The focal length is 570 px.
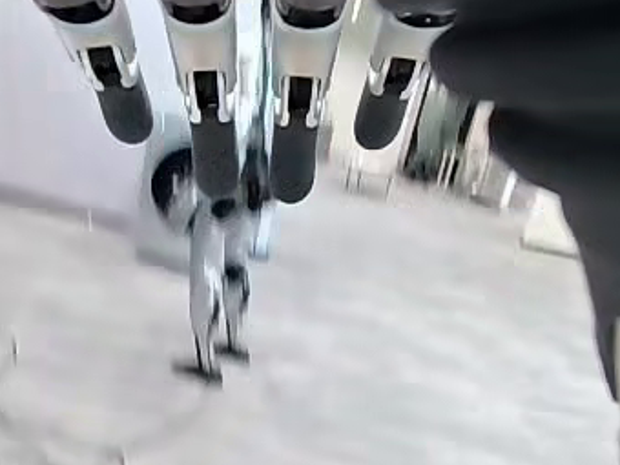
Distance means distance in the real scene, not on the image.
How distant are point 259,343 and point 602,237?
187.4 cm

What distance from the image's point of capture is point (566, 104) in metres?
0.089

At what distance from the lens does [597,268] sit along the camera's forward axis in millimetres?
115

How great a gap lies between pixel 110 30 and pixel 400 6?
0.297 ft

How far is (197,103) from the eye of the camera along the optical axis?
0.179 metres

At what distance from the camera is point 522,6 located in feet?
0.244

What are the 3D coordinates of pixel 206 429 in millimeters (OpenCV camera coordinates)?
(-271, 515, 1452)

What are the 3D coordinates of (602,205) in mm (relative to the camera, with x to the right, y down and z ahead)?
(50, -5, 100)

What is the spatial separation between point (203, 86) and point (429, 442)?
1.629 metres

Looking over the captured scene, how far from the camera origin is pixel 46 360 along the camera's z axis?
1570 millimetres

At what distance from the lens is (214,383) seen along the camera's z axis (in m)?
1.648

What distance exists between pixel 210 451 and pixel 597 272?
1400mm

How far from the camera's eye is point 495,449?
164.7 cm

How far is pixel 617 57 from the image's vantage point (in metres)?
0.079

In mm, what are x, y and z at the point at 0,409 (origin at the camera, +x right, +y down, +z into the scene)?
(-754, 431, 1343)

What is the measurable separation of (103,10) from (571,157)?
4.14 inches

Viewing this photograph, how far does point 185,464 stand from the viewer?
131.2 centimetres
